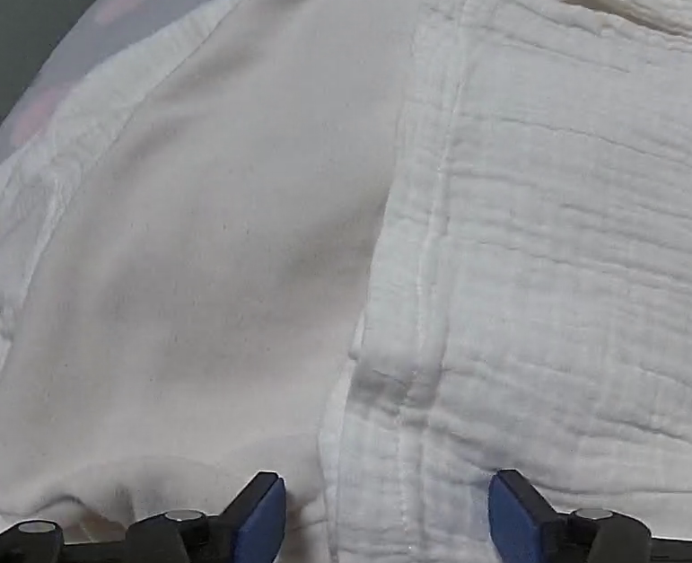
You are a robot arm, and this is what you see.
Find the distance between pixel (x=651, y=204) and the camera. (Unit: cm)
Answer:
Around 19.8cm.
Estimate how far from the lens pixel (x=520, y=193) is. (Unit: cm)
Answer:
Its depth is about 19.8cm.
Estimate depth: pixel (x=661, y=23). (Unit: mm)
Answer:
About 241mm from the camera.
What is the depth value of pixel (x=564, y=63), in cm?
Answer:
22.2cm.
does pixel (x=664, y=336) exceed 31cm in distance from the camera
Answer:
No.
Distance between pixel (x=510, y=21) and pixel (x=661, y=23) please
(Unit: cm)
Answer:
I get 7.0cm.
